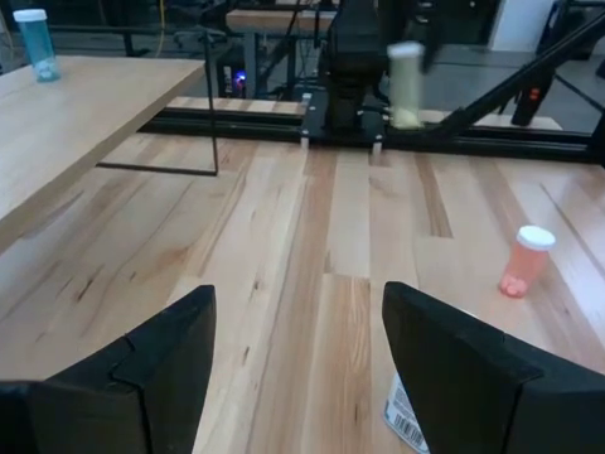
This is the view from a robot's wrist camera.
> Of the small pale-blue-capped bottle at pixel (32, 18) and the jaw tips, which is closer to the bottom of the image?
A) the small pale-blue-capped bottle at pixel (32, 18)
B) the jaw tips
B
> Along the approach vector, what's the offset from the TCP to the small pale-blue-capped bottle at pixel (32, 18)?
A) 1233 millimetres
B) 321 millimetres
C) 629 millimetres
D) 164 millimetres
B
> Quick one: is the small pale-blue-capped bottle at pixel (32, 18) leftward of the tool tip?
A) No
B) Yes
B
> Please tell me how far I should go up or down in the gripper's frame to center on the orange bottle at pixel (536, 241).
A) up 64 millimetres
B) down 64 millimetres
B
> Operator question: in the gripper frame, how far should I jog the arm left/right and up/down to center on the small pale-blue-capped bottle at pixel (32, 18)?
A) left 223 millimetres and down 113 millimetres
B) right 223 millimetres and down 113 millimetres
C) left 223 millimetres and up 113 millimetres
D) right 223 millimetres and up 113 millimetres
C
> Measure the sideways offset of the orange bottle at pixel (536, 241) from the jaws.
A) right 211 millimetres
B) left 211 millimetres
A
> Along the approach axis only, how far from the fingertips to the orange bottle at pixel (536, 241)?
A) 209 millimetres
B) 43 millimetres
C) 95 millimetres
A
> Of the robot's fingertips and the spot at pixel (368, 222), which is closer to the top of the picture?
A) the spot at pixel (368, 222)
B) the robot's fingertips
A
